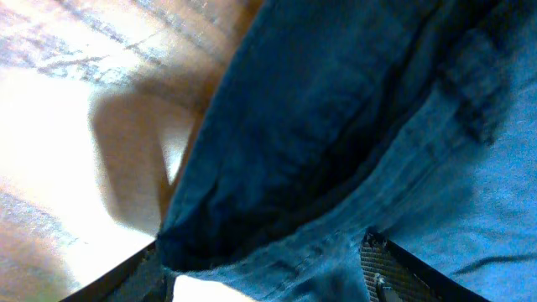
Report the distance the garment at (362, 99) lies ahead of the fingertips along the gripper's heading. Around 0.005 meters
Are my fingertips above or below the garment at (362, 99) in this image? Below
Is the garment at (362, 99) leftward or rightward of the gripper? Right
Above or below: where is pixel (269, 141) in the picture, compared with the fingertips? Above
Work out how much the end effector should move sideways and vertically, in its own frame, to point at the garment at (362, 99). 0.027 meters right / 0.051 meters up
